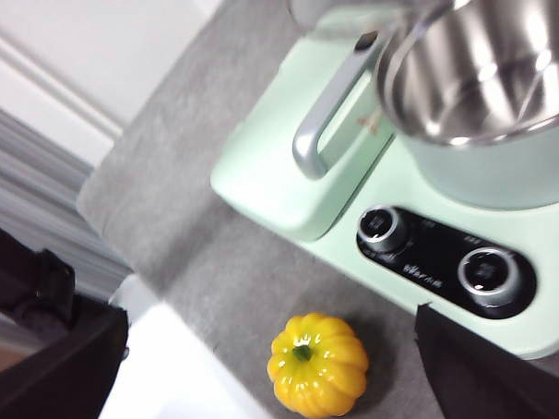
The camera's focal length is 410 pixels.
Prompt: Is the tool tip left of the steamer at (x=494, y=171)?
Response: Yes

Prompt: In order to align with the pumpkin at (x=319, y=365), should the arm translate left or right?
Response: Right

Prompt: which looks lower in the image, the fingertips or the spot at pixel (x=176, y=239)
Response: The fingertips

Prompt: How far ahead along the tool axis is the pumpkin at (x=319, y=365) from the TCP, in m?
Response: 0.152 m

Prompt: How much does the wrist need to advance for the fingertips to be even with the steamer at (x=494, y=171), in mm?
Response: 139 mm

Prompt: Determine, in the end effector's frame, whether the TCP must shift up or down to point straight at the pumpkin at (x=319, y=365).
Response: Down

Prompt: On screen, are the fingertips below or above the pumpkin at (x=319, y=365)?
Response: Above

